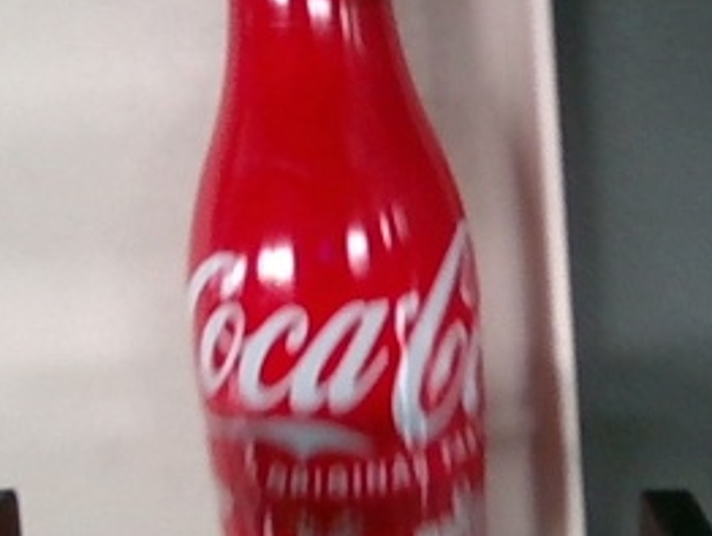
hey which is further back, the surface at 506,341 or the surface at 289,423
Answer: The surface at 506,341.
Judge whether the surface at 1,107 lies more than 0.6 m away from the camera.
Answer: No.
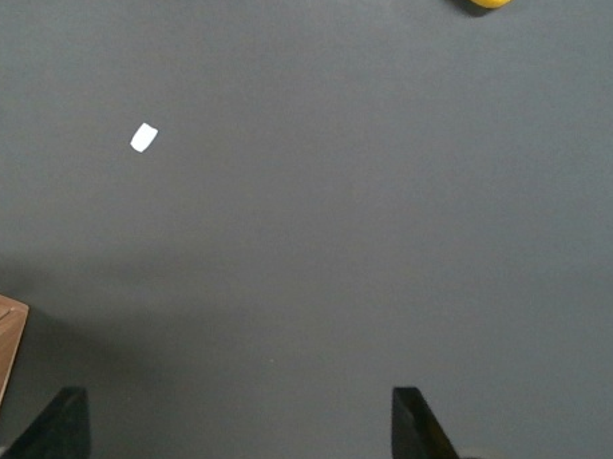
Judge whether the surface at 593,174 lies more than 1 m away from the camera.
Answer: No.
